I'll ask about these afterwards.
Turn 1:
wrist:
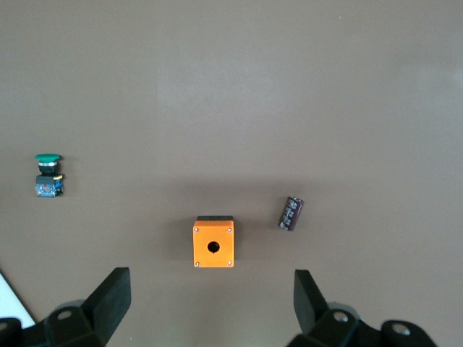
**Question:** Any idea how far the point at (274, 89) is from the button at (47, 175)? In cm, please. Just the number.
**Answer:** 45

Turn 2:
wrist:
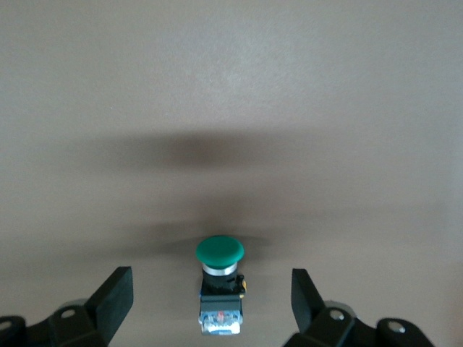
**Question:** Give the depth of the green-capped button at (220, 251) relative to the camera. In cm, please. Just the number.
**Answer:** 22

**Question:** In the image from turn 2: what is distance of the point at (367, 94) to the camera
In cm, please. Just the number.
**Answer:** 22

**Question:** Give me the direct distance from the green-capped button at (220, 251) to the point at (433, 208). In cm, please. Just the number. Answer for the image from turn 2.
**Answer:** 19

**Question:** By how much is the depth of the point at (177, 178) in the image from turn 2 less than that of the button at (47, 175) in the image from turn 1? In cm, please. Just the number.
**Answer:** 28

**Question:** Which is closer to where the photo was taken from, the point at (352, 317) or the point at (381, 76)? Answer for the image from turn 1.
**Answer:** point at (352, 317)

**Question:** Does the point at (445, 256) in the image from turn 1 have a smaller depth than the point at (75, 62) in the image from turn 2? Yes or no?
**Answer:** no

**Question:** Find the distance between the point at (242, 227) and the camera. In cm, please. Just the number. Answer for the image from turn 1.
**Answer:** 56

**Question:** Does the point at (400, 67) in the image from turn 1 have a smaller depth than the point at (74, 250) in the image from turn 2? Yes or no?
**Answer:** no

